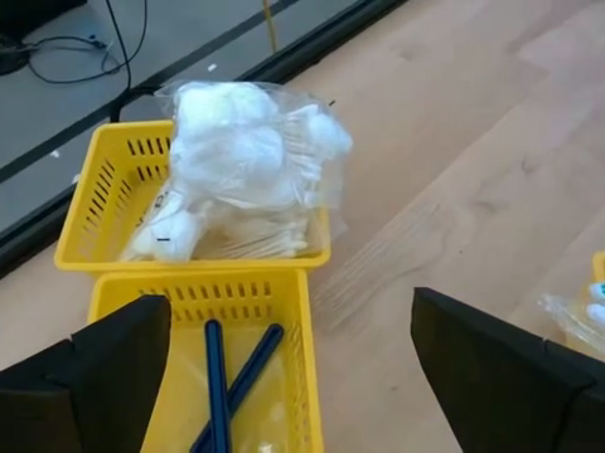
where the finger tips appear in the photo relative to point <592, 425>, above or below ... Above
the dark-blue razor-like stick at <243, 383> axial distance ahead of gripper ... 9.4 centimetres
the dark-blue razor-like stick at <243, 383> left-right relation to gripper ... Left
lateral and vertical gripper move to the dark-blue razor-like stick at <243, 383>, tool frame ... 1.5 centimetres to the left; 10.7 centimetres down
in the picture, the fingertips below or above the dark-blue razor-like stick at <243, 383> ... Above
